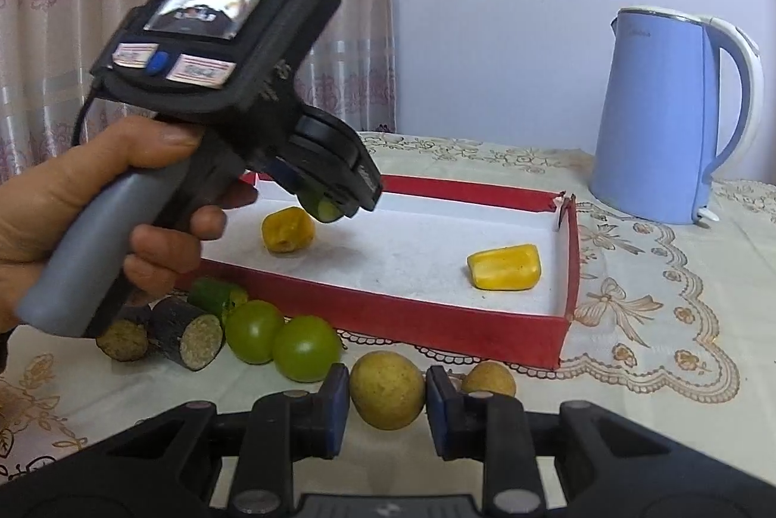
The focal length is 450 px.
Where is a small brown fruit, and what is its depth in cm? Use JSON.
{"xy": [490, 378], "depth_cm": 19.9}
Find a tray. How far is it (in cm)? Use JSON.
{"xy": [448, 329], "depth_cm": 23.6}
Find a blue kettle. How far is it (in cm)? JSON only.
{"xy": [663, 115], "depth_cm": 37.9}
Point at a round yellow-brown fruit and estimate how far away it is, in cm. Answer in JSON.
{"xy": [389, 389], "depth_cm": 13.2}
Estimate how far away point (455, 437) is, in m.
0.09
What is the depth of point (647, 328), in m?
0.26
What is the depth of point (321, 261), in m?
0.34
